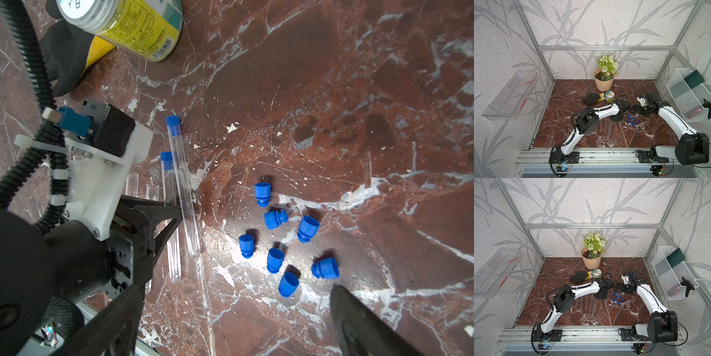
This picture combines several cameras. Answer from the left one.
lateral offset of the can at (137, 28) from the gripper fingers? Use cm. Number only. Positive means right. -9.6
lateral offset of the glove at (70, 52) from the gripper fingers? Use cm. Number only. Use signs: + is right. -24.7
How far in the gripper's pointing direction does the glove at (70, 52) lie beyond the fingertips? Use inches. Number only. 11.0
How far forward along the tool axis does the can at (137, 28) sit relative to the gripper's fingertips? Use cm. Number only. 17.3
